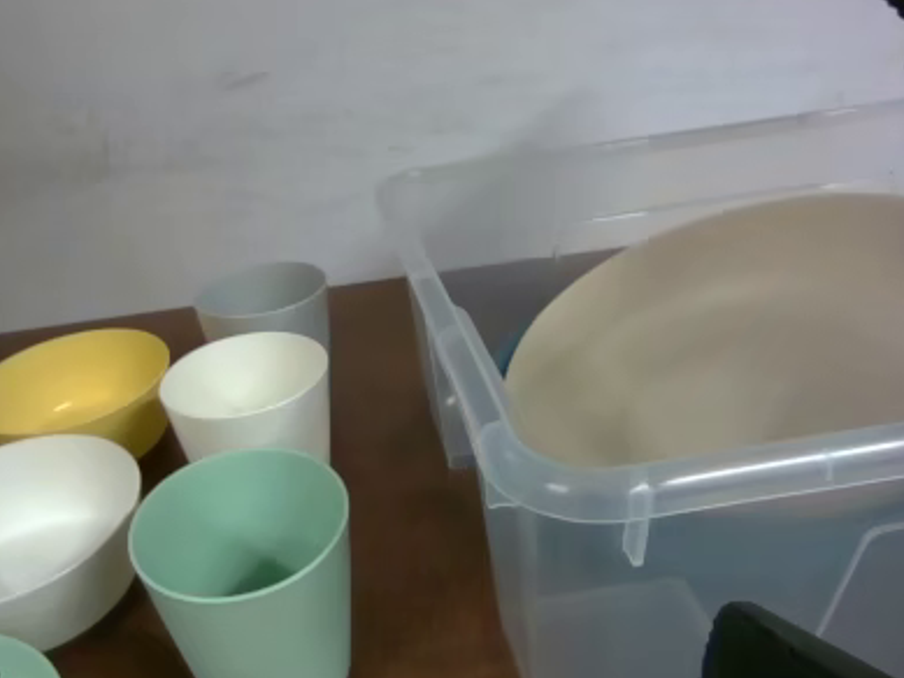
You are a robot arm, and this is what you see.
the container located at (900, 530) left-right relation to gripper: right
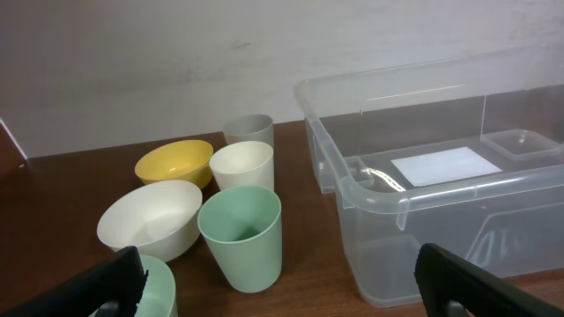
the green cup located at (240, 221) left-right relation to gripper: left
